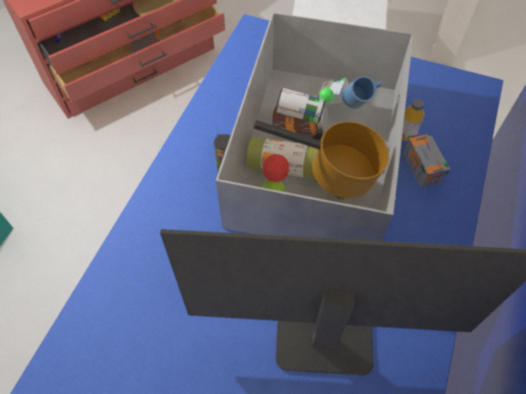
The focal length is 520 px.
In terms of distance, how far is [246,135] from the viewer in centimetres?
143.2

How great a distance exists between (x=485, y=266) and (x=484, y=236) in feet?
2.481

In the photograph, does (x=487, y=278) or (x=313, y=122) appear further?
(x=313, y=122)

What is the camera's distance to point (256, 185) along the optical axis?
4.709 ft

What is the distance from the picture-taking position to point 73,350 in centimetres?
119.3

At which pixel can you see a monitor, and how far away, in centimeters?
(333, 288), 96.4 centimeters

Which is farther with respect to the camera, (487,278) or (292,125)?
(292,125)

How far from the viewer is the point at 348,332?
1.208 meters

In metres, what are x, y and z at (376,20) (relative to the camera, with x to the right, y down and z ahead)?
(0.524, -0.821, 2.417)

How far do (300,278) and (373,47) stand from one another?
2.813 ft

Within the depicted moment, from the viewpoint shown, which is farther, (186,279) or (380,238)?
(380,238)

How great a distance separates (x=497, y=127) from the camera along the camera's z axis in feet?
8.753

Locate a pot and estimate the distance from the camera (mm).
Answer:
(344, 153), 1358 mm

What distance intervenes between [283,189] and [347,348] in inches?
16.93

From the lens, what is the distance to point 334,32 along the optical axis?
1.499 meters

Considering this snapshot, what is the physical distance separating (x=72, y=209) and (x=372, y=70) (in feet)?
5.000

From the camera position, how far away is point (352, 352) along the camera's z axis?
1182 mm

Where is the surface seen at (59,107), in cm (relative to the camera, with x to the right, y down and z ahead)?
(-106.7, -47.2, 273.6)

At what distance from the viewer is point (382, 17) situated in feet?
7.961
